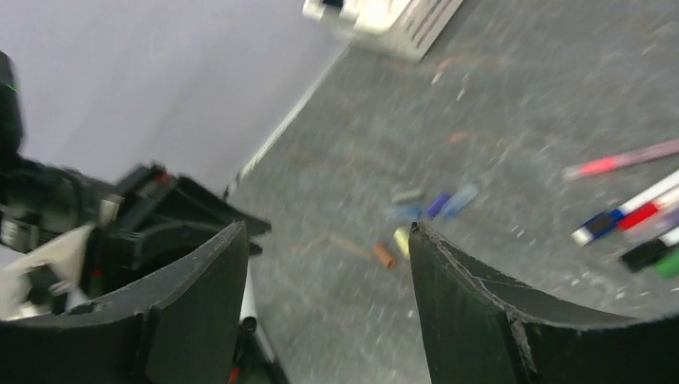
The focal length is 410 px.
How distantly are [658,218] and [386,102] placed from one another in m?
0.328

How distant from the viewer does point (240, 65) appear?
0.652 metres

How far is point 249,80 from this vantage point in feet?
2.208

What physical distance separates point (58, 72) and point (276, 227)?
1.166 feet

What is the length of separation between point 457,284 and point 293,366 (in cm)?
43.1

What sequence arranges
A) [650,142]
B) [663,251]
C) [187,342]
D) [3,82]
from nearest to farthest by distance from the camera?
1. [187,342]
2. [3,82]
3. [663,251]
4. [650,142]

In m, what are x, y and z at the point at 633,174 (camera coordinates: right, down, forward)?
(0.248, -0.014, 0.347)

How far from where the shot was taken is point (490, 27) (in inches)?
19.56

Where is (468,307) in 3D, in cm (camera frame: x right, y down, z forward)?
(2.7, 2.4, 8.6)

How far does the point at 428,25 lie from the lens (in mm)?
518

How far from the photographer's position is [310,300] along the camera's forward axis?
19.61 inches

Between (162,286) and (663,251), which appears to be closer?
(162,286)

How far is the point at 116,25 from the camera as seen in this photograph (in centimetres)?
53.4

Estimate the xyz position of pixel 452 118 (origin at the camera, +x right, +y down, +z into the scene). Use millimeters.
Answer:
(131, -85, 478)

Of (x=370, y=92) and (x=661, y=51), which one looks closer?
(x=661, y=51)

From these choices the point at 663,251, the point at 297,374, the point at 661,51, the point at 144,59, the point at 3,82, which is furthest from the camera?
the point at 144,59

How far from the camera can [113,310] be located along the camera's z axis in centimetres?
7.1

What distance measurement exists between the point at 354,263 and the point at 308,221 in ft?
0.337

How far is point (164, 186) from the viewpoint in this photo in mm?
281

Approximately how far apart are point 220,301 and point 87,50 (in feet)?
1.850

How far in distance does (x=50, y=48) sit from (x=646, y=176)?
668mm

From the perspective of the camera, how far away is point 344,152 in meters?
0.563

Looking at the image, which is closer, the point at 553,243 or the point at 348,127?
the point at 553,243
